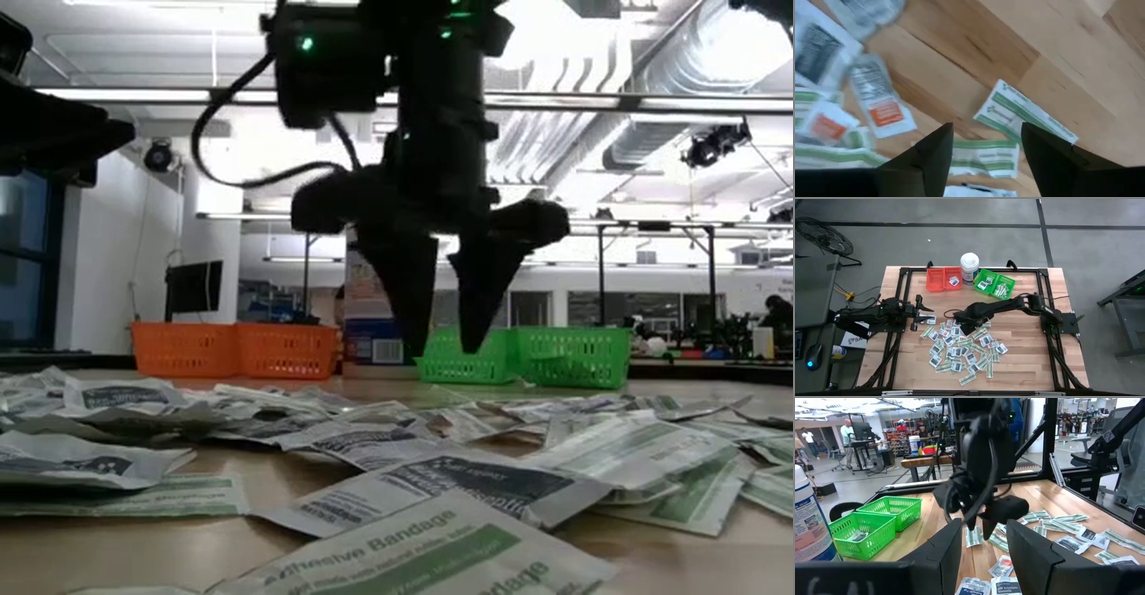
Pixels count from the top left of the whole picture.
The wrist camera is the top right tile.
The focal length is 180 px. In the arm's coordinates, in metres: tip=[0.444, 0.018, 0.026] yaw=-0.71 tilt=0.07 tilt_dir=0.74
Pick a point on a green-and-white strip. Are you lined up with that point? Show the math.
Green-and-white strip: at (984, 156)
Where the gripper would land: (984, 109)
Error right in the image ~ 0.001 m
Error up in the image ~ -0.044 m
Image right, in the arm's axes = (cos(yaw), sin(yaw)) = (cos(-0.71), sin(-0.71)) = (0.758, -0.652)
Image up, in the arm's axes = (-sin(yaw), cos(yaw)) = (0.652, 0.758)
Move = error right * image right + error up * image up = 0.001 * (0.758, -0.652) + (-0.044) * (0.652, 0.758) = (-0.028, -0.034) m
New position = tip + move = (0.444, 0.018) + (-0.028, -0.034) = (0.416, -0.016) m
Distance to move = sqrt((-0.028)**2 + (-0.034)**2) = 0.044 m
Lined up (within 0.02 m)? 0.044 >= 0.02, so no
